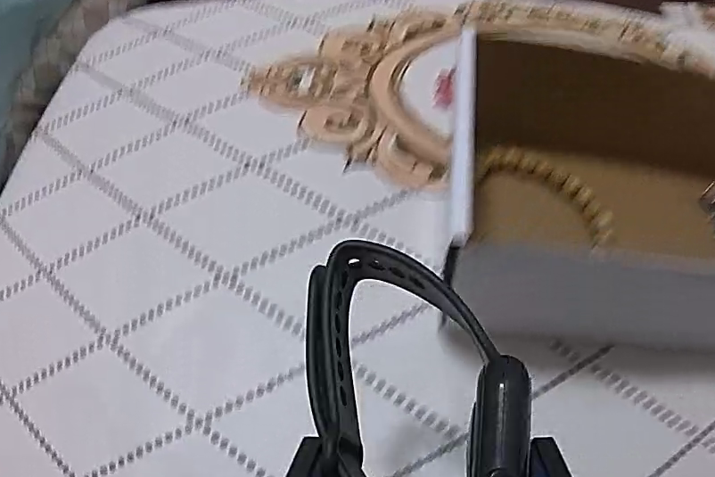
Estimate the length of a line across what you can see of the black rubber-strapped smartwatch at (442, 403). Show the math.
Actual size ≈ 5.0 cm
Edge pixels: (310, 403), (530, 403)
Size in the image = 530 − 310 = 220 px
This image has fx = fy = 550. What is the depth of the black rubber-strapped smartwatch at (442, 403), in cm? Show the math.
Depth = focal length × actual size / size in the image = 550 × 5.0 / 220 = 12.5 cm
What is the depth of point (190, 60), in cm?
31.1
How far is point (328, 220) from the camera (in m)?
0.256
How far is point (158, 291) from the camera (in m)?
0.233
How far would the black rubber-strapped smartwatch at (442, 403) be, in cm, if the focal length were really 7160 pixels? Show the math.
Depth = focal length × actual size / size in the image = 7160 × 5.0 / 220 = 162.7 cm
